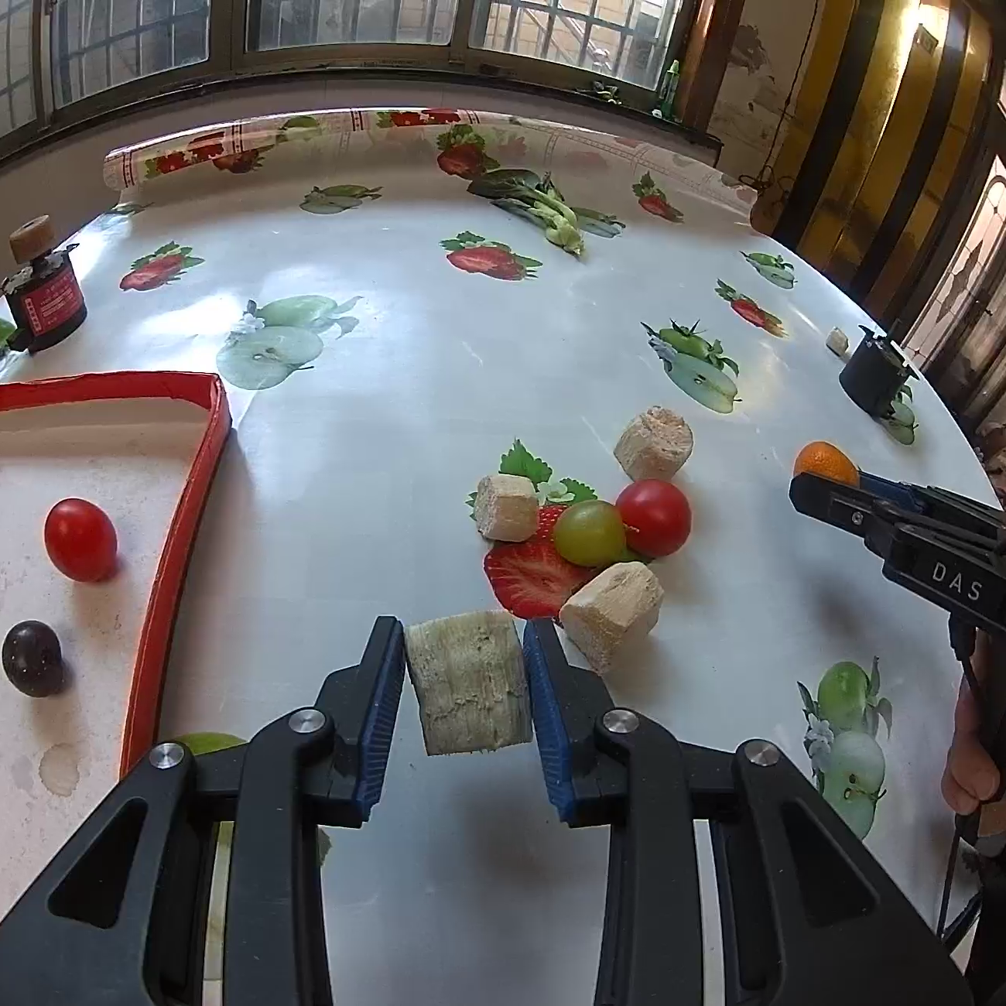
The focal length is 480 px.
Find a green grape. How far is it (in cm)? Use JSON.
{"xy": [589, 530], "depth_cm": 17.2}
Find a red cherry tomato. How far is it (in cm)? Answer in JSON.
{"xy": [653, 517], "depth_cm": 17.5}
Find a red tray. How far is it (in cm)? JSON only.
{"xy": [216, 419], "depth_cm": 16.9}
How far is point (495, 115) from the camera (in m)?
0.388
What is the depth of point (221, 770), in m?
0.068
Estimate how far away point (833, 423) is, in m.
0.286
